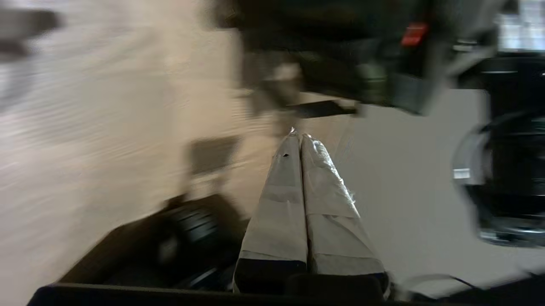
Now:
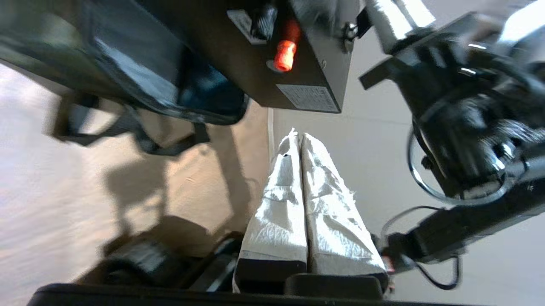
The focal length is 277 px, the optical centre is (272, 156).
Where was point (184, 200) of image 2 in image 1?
[238, 184]
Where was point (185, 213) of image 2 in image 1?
[237, 195]
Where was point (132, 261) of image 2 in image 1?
[184, 223]
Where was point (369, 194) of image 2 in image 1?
[403, 243]
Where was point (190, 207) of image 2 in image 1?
[240, 191]
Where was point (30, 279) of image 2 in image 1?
[113, 208]
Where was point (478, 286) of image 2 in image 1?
out of view
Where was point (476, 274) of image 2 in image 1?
out of view
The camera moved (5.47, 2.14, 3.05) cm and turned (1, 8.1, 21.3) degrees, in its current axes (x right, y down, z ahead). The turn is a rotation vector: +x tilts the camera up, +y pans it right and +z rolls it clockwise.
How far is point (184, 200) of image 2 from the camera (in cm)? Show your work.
In image 1: (238, 184)
Lens distortion: small
With the camera's turn undone = (238, 184) rotated by (-1, -8.1, -21.3) degrees = (212, 208)
Parallax in x = 212 - 184 = 28 px
Pixels from centre = 212 - 272 = -60 px
Depth = (focal length * move right - pixels from centre * move ahead) / parallax = (277 * 5.47 - (-60) * 3.05) / 28 = (1515.19 - (-183)) / 28 = 1698.19 / 28 = 60.6 cm
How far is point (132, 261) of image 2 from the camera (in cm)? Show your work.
In image 1: (184, 223)
Lens distortion: small
With the camera's turn undone = (184, 223) rotated by (-1, -8.1, -21.3) degrees = (173, 268)
Parallax in x = 173 - 132 = 41 px
Pixels from centre = 173 - 272 = -99 px
Depth = (focal length * move right - pixels from centre * move ahead) / parallax = (277 * 5.47 - (-99) * 3.05) / 41 = (1515.19 - (-301.95)) / 41 = 1817.14 / 41 = 44.3 cm
